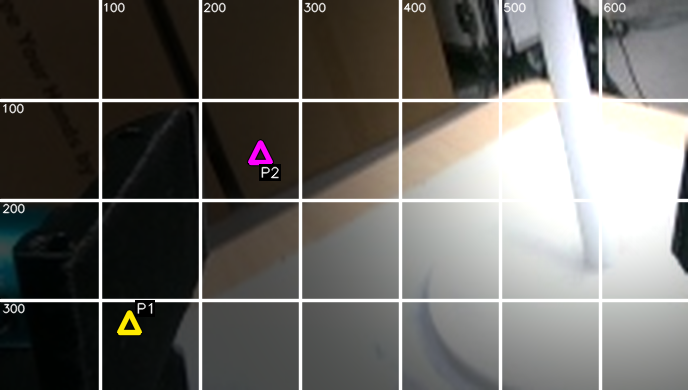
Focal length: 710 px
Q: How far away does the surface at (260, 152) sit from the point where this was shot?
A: 2.05 m
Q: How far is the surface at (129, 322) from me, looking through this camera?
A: 0.08 m
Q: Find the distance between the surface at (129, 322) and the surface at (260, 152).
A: 1.99 m
